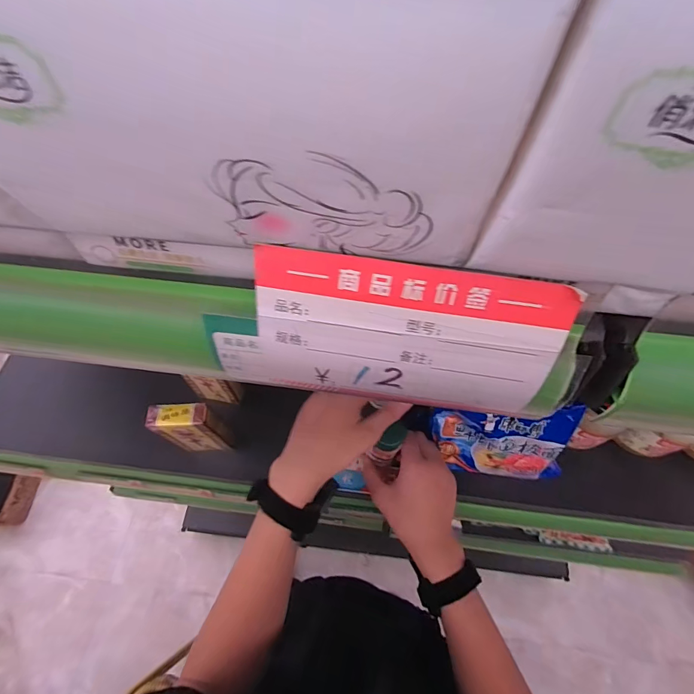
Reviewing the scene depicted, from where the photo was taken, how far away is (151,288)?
5.26 inches

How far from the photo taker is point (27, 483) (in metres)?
1.234

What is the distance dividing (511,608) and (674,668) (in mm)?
414

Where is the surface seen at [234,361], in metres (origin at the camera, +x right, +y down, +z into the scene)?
(-0.040, 0.005, 0.136)

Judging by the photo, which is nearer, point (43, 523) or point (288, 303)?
point (288, 303)

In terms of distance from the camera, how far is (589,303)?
0.112 m

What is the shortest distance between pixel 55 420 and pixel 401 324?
75.8cm

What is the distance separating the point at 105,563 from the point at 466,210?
1577mm

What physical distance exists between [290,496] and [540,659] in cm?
132.6

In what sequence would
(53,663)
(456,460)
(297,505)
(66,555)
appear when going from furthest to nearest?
1. (66,555)
2. (53,663)
3. (456,460)
4. (297,505)

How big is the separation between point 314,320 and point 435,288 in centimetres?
3.7

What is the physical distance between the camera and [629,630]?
1127 mm

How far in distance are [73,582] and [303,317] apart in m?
1.551

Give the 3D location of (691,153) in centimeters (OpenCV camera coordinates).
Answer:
(5.8, -3.3, 6.5)

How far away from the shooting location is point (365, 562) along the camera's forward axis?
125.0 cm

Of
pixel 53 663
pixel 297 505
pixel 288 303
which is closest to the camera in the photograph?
pixel 288 303

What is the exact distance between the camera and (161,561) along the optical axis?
122.0cm

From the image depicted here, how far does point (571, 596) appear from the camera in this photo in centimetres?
119.8

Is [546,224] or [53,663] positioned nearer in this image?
[546,224]

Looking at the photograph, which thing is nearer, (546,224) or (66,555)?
(546,224)

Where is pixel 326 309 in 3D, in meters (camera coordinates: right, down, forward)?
(-0.006, -0.011, 0.115)

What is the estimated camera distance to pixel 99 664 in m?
1.075

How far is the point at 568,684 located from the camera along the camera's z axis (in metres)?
1.134
